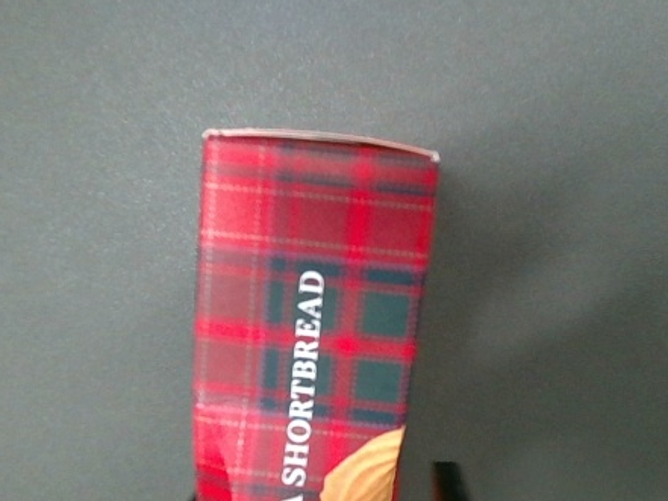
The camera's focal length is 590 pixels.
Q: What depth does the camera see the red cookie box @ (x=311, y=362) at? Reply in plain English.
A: The camera is 10.8 centimeters from the red cookie box @ (x=311, y=362).
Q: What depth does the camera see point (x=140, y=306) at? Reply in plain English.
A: The camera is 21.2 centimeters from point (x=140, y=306).
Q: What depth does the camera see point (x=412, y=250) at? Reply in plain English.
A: The camera is 10.4 centimeters from point (x=412, y=250).
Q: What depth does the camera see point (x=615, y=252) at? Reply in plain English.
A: The camera is 19.3 centimeters from point (x=615, y=252).
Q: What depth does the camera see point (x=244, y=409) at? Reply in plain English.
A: The camera is 11.1 centimeters from point (x=244, y=409).
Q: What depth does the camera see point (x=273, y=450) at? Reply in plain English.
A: The camera is 11.1 centimeters from point (x=273, y=450).
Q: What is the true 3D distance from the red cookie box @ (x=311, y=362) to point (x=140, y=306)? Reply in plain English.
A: approx 12.2 centimeters
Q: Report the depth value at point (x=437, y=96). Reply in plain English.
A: The camera is 19.3 centimeters from point (x=437, y=96).
